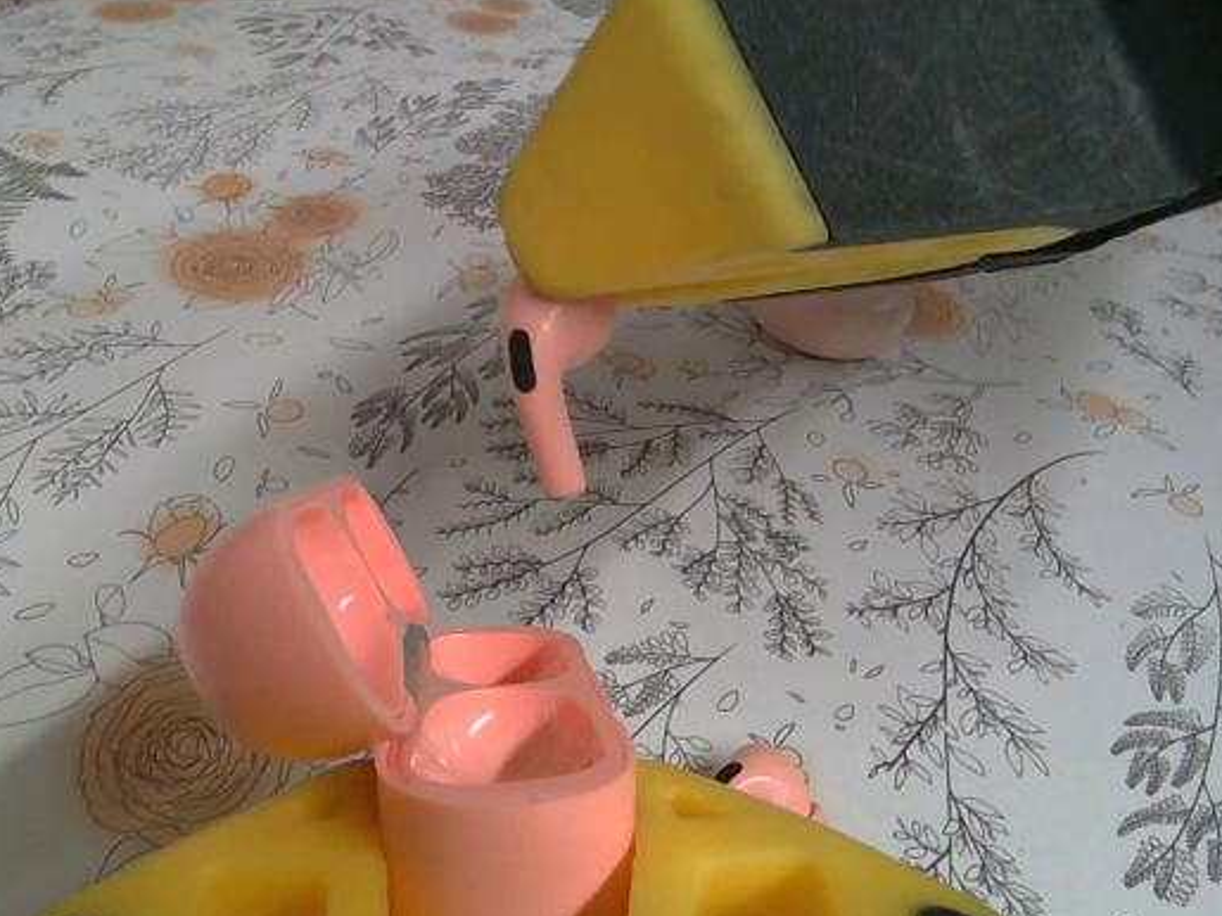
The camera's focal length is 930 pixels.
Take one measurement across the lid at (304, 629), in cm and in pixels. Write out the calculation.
Actual size ≈ 2.0 cm
Edges: (250, 521), (363, 748)
Size in pixels = √((363 − 250)² + (748 − 521)²) = 254 px
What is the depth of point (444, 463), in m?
0.231
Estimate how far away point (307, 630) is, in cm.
6.6
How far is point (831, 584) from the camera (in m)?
0.211
